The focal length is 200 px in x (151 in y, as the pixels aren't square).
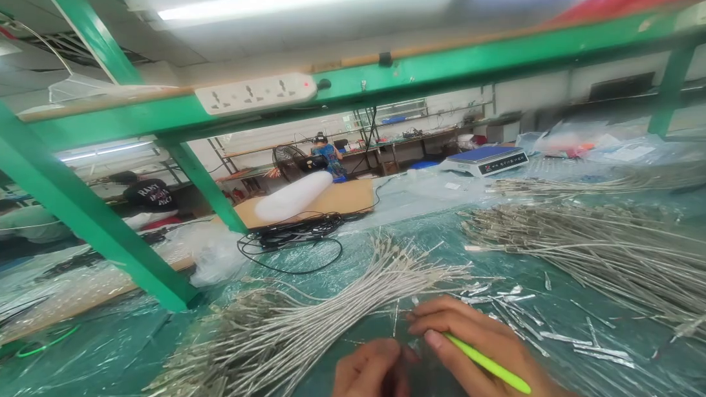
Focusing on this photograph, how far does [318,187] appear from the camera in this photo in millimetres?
1079

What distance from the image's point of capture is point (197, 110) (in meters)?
0.320

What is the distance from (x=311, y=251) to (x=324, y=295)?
7.56 inches

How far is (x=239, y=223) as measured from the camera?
782 millimetres

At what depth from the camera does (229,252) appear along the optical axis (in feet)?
2.082

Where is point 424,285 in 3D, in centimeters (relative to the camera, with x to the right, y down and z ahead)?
(13.6, 21.3, 39.8)

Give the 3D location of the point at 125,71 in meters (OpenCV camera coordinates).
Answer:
(-0.570, -0.423, 0.482)

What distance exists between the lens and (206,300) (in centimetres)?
51.3

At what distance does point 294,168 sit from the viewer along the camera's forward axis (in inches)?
54.43

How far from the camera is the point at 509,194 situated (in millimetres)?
681

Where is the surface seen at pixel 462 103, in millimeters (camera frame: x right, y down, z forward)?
(1964, -2259, 3344)

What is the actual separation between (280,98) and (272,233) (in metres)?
0.610

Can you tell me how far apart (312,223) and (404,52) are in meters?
0.680

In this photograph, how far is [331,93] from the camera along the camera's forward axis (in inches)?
13.00

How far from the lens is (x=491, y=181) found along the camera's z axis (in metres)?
0.816

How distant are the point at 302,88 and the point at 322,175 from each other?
896 millimetres

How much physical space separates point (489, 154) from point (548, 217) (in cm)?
61.2
